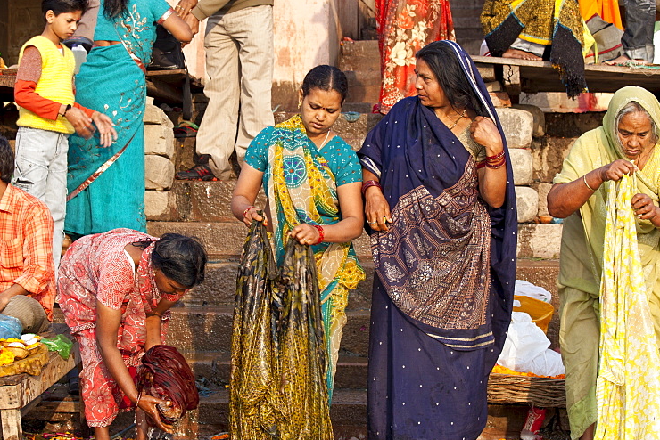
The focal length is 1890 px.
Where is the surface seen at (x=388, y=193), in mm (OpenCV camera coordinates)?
(284, -128, 9177)

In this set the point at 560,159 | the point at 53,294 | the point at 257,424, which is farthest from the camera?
the point at 560,159

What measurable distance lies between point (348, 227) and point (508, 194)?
2.64 feet

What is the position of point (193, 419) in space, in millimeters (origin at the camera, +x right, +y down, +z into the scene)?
(-769, 1133, 10658)

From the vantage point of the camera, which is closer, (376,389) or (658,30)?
(376,389)

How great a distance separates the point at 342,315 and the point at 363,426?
146cm

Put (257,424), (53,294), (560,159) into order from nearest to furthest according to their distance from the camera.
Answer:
(257,424)
(53,294)
(560,159)

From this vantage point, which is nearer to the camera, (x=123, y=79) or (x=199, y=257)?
(x=199, y=257)

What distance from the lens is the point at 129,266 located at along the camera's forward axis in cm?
911

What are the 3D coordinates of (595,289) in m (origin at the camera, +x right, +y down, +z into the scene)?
(1.32, 0.35, 9.40)

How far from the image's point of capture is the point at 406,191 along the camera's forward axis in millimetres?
9084

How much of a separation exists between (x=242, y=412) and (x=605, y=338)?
1756 millimetres

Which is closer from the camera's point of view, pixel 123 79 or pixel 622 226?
pixel 622 226

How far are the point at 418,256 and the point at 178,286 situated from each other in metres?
1.16

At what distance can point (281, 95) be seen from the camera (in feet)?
58.6

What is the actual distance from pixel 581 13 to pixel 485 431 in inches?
240

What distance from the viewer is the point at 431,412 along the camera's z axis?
893 cm

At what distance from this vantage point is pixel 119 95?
12.2 meters

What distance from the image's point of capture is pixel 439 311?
895cm

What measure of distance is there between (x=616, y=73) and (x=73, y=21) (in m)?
5.00

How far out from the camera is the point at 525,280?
1289cm

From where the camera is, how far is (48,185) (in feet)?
38.9

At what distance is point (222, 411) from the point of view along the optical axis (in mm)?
10699
